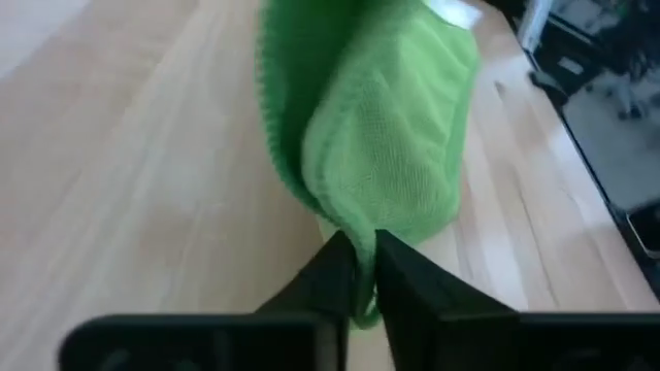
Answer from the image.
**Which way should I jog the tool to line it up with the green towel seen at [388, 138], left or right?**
right

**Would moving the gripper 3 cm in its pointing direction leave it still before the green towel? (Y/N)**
Y

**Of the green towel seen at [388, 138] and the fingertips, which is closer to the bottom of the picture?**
the fingertips

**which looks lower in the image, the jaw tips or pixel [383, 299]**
pixel [383, 299]

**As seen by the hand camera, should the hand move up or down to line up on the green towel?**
up

